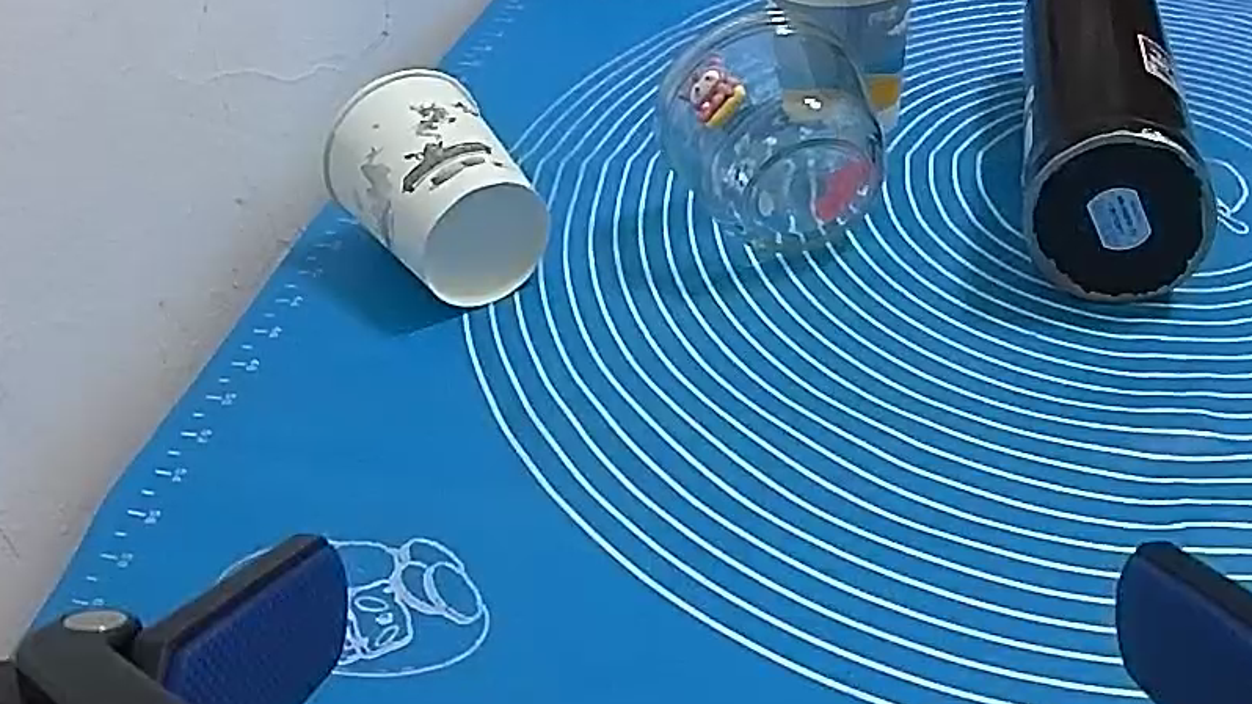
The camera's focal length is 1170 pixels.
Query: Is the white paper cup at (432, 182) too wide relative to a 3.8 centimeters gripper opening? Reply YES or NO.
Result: YES
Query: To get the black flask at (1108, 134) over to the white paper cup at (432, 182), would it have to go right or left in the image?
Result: left
